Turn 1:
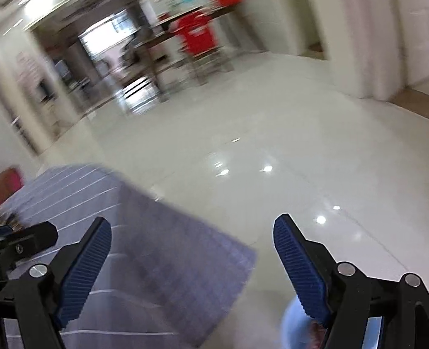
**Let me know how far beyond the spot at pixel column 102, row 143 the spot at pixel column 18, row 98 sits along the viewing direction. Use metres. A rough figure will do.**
approximately 0.5 meters

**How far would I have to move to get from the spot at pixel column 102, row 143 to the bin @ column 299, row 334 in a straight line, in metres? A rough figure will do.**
approximately 2.6 meters

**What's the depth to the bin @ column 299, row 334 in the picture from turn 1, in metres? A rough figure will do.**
approximately 0.6 meters

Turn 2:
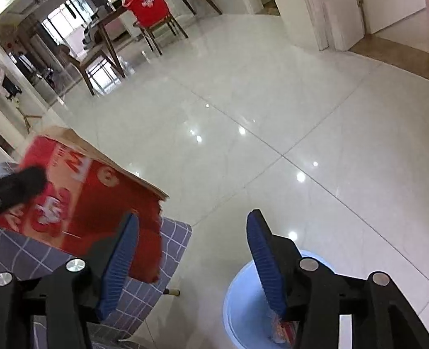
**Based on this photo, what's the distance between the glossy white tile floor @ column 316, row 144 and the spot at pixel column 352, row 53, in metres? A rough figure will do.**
approximately 0.7 meters

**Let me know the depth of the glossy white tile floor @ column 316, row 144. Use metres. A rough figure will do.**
approximately 1.0 meters

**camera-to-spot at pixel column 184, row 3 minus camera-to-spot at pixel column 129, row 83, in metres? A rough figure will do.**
approximately 0.7 meters

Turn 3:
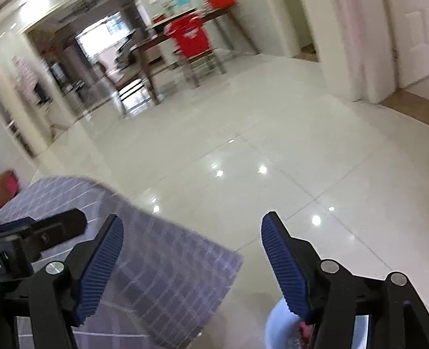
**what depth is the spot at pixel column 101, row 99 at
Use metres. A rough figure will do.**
approximately 4.4 meters

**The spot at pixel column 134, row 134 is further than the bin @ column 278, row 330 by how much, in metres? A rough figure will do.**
approximately 1.9 meters

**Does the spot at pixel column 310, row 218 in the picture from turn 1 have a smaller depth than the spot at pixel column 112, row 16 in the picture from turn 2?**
yes

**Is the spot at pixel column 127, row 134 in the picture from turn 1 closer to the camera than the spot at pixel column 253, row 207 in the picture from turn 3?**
no

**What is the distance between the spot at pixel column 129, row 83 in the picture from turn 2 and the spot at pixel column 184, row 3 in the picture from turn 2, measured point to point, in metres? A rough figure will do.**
approximately 1.7 meters

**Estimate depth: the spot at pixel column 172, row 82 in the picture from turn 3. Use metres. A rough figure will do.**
approximately 3.3 meters

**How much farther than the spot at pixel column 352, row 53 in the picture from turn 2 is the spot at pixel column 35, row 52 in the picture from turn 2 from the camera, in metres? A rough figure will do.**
approximately 2.4 meters

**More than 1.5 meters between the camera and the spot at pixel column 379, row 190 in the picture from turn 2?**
no

